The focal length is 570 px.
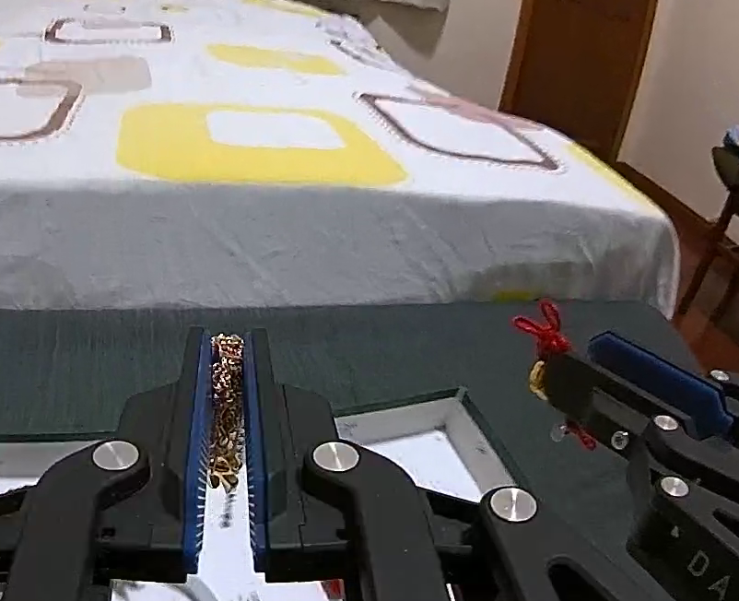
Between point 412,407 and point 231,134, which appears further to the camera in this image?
point 231,134

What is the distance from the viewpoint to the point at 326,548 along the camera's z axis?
70 mm

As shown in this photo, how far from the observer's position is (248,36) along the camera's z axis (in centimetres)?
96.7

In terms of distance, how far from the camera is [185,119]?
0.525 meters

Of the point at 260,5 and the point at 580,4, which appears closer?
the point at 260,5

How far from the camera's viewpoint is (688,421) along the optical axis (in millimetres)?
133

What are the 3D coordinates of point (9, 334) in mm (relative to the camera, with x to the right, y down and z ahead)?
(-254, 33, 349)

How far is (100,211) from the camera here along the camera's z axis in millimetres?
390

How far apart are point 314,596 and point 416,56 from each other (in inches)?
76.50

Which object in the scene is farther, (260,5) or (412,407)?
(260,5)

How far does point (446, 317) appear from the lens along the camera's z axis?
1.625 feet

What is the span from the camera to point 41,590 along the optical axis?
0.047 meters

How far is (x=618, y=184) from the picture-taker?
0.665 metres

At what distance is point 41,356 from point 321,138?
33.3 centimetres

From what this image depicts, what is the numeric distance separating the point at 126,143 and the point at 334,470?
1.502ft

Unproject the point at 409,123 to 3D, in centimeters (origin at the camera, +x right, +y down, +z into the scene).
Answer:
(5.3, -20.9, 66.1)

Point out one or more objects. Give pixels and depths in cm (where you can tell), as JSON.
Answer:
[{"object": "bed", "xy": [44, 147], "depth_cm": 42.1}, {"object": "gold chain bracelet", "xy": [226, 423]}, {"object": "white-lined jewelry tray", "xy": [482, 428], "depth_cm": 32.9}]

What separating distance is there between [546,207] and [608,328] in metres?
0.137
